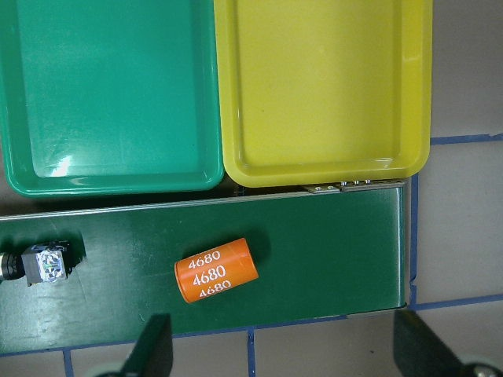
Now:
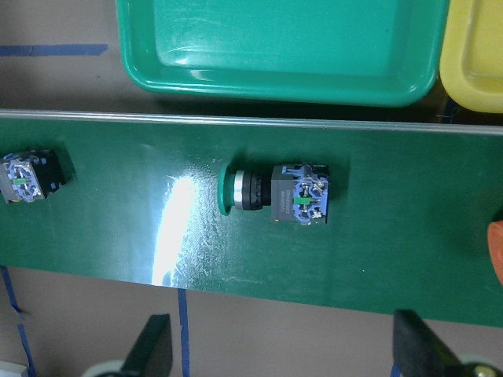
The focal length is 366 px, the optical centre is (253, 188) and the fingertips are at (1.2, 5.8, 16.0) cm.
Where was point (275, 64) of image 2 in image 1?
[124, 170]
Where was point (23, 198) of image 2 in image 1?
out of view
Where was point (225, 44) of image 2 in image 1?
[86, 159]
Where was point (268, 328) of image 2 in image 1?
out of view
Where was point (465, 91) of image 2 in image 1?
[240, 177]
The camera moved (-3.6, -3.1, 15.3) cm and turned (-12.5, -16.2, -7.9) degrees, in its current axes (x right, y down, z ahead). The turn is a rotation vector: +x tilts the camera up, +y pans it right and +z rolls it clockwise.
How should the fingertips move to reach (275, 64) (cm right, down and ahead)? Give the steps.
Match in image 1: (124, 170)
Lens distortion: small
Corrected for the turn = (124, 170) rotated by (12.5, 16.2, 7.9) degrees = (239, 80)
Disparity in x = 239 - 275 = -36 px
Pixels from centre = 239 - 253 = -14 px
Depth = (focal length × move right - pixels from centre × move ahead) / disparity = (366 × (-3.6) - (-14) × 15.3) / (-36) = (-1317.6 - (-214.2)) / (-36) = -1103.4 / (-36) = 30.7 cm
Right of the camera = (x - centre x) × depth / focal length = (275 - 253) × 30.7 / 366 = 1.8 cm
Down from the camera = (y - centre y) × depth / focal length = (64 - 188) × 30.7 / 366 = -10.4 cm
From the fingertips = (right, down, depth) - fingertips = (1.8, -10.4, 30.7) - (1.2, 5.8, 16.0) = (0.6, -16.2, 14.7) cm
Between the fingers? no
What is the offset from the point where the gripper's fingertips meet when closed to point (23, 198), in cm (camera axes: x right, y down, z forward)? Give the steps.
Match in image 1: out of view, so can't triangulate
Depth by eye ≈ 29.4 cm
Right of the camera = (x - centre x) × depth / focal length = (23 - 253) × 29.4 / 366 = -18.5 cm
Down from the camera = (y - centre y) × depth / focal length = (198 - 188) × 29.4 / 366 = 0.8 cm
From the fingertips = (right, down, depth) - fingertips = (-18.5, 0.8, 29.4) - (1.2, 5.8, 16.0) = (-19.7, -5.0, 13.4) cm
Between the fingers? no
